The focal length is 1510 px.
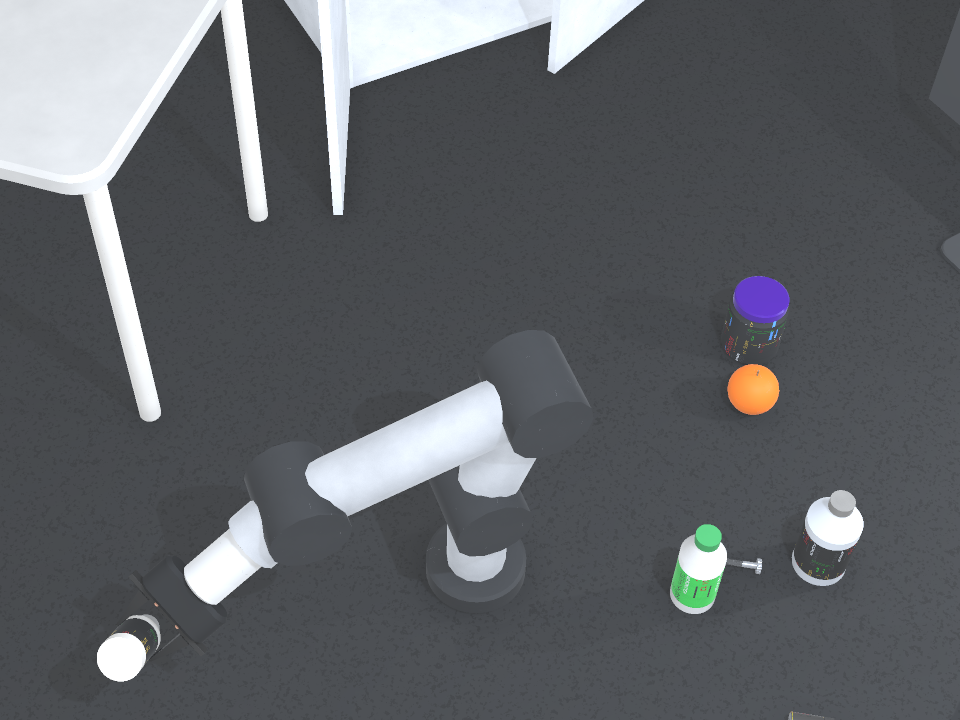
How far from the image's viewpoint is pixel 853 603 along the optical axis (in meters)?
1.850

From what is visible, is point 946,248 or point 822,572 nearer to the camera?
point 822,572

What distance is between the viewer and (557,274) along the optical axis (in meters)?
2.169

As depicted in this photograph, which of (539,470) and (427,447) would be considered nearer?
(427,447)

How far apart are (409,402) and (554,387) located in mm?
492

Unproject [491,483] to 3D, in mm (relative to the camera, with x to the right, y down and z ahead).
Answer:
(13, 136, 1664)

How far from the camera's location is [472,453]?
5.269 feet

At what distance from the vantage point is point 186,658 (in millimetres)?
1782

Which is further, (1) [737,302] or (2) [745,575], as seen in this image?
(1) [737,302]

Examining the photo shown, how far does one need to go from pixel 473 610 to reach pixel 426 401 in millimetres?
326

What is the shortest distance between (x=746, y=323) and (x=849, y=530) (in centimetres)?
34.7

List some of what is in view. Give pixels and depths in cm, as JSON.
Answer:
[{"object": "bolt", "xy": [747, 564], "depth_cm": 186.6}, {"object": "bottle", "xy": [698, 570], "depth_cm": 176.0}]

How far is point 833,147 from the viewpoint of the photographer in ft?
7.695

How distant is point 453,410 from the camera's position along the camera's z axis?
159.9 centimetres

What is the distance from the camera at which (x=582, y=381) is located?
80.74 inches

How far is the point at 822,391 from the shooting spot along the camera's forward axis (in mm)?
2051

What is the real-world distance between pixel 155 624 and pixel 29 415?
1.390 ft

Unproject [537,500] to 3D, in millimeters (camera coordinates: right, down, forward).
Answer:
(74, 180, 1931)
